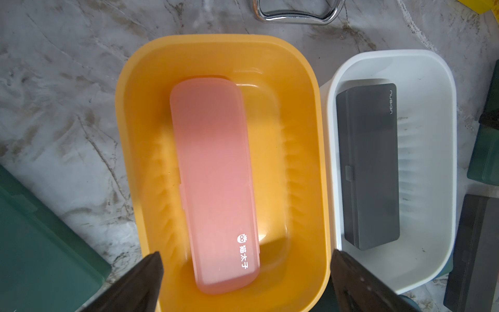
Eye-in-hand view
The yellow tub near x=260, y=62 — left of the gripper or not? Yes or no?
No.
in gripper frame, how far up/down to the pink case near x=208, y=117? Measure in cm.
Go 4.6cm up.
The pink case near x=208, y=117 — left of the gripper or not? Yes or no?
Yes.
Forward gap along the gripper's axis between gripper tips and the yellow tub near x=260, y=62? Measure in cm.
About 12.0cm along the axis.
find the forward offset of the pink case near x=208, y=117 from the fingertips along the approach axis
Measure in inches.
Approximately 4.5in.
